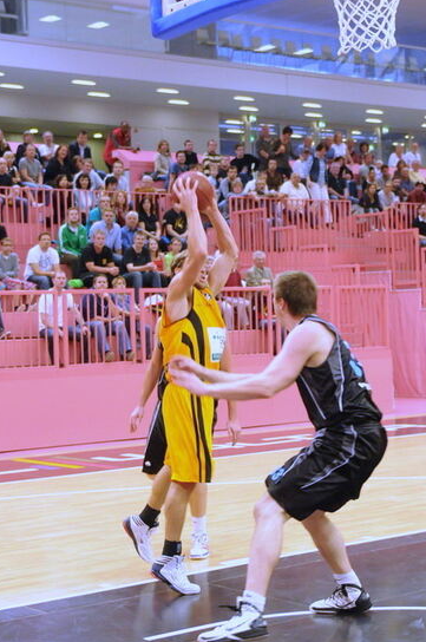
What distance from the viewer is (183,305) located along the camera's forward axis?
6.82m

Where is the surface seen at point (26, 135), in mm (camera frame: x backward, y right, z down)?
(-19787, -3249, -3236)

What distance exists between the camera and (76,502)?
10.00m

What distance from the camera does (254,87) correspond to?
26.0 meters

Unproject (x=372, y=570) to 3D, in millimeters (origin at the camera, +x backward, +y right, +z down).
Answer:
(-7036, 1005, 1575)

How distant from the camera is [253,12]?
31.7 metres

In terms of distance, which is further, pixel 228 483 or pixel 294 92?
pixel 294 92

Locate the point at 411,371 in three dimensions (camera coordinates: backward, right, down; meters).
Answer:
(-20.23, 3.58, 0.90)

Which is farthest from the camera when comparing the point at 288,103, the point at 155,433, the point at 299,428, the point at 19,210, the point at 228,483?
the point at 288,103

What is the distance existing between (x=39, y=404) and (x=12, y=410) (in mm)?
375

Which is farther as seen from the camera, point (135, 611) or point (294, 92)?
point (294, 92)

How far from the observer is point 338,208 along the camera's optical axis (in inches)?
895

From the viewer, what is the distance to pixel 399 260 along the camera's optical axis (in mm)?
22005

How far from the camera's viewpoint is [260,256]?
18.0 m

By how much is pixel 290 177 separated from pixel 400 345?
14.1 feet

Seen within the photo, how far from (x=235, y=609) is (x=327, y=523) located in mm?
786

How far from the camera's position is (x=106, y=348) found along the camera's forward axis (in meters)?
14.8

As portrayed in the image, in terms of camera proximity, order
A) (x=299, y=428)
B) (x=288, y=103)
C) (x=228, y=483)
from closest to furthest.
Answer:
(x=228, y=483) → (x=299, y=428) → (x=288, y=103)

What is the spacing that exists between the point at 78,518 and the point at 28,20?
1595 centimetres

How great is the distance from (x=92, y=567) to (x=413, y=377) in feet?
44.4

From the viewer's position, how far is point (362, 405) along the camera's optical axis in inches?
228

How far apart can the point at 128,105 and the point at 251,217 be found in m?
8.31

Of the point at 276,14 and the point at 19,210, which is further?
the point at 276,14
